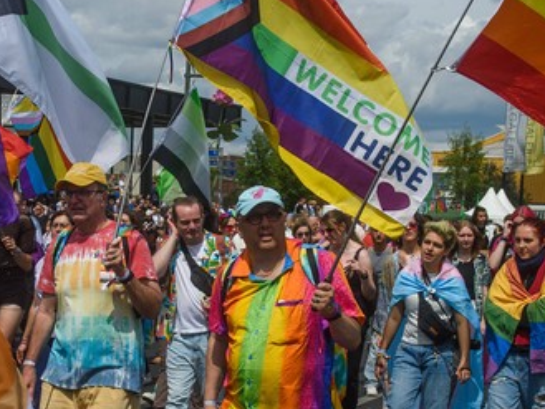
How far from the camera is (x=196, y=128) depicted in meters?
7.71

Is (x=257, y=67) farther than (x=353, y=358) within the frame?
No

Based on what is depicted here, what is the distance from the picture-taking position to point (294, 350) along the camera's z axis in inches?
181

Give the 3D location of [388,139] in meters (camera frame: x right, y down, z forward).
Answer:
(0.57, -0.32, 5.90)

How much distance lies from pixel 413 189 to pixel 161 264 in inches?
66.6

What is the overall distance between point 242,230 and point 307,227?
6.52m

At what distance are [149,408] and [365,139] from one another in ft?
16.6

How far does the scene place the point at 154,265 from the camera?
6093 millimetres

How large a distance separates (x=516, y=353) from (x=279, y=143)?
7.99 feet

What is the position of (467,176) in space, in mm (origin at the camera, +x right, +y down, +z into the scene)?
(11997, -1680, 73617)

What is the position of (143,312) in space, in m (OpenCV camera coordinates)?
(-0.61, 0.51, 5.48)

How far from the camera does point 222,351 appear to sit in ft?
15.7

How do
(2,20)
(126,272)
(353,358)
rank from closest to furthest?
1. (126,272)
2. (2,20)
3. (353,358)

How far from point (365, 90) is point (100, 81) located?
188 cm

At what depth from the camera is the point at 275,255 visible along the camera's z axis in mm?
4706

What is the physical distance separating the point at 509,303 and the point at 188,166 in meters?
2.20

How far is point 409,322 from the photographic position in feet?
26.2

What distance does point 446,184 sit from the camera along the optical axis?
76465 millimetres

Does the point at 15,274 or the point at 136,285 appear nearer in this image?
the point at 136,285

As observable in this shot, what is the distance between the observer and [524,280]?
7539mm

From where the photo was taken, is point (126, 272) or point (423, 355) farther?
point (423, 355)

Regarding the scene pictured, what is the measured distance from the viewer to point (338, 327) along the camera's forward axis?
4629 millimetres

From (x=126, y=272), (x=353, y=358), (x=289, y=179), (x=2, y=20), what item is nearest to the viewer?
(x=126, y=272)
